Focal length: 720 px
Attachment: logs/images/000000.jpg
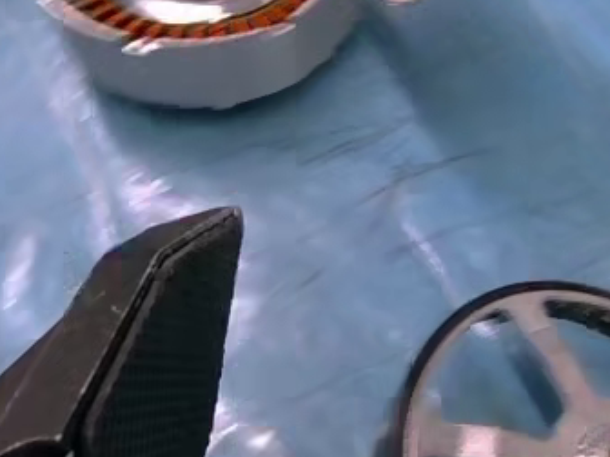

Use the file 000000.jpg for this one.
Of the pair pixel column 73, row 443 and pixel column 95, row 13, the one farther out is pixel column 95, row 13.
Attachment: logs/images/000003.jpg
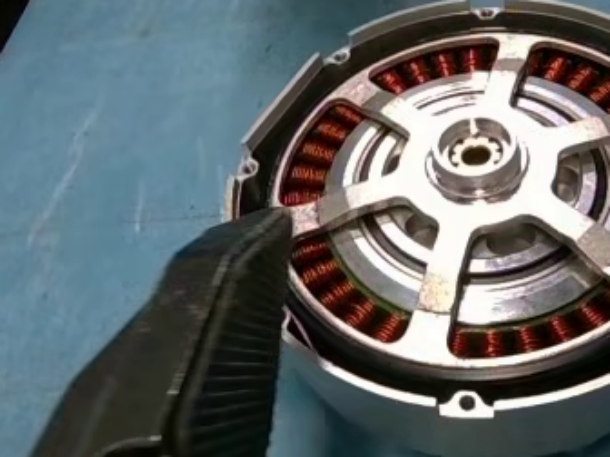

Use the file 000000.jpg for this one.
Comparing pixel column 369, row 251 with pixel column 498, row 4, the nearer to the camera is pixel column 369, row 251.
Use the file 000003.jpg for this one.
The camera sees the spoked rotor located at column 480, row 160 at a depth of 13.3 centimeters.
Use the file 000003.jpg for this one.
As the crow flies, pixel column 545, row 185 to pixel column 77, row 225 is 12.6 centimeters.
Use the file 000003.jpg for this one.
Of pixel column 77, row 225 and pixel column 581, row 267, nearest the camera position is pixel column 581, row 267.
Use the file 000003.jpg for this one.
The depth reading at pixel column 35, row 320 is 18.2 centimeters.
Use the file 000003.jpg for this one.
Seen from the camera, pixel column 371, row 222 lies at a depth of 13.4 centimeters.
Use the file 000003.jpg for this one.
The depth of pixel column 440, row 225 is 12.6 centimeters.
